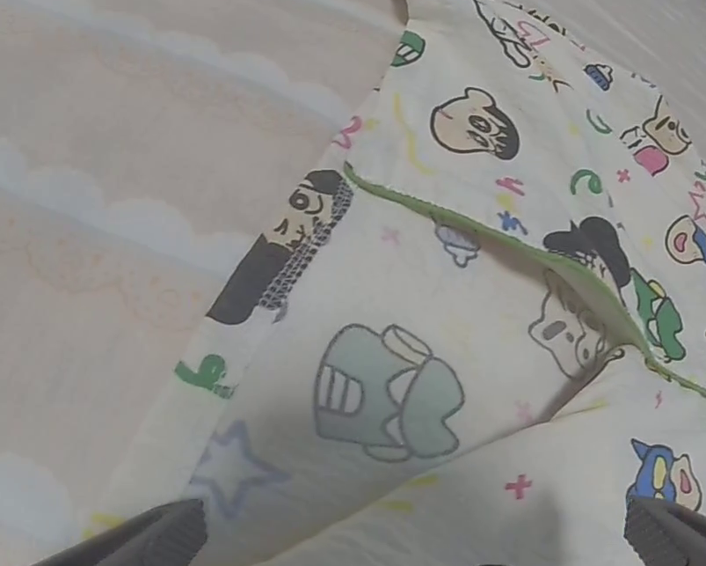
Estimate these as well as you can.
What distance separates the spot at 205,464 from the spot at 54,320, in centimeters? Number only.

5.2

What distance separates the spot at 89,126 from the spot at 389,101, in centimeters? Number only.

10.9

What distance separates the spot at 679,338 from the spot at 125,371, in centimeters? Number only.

22.6

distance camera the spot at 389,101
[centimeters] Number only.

17.3

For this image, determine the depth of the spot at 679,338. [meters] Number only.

0.184

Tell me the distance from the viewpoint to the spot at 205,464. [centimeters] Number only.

10.3

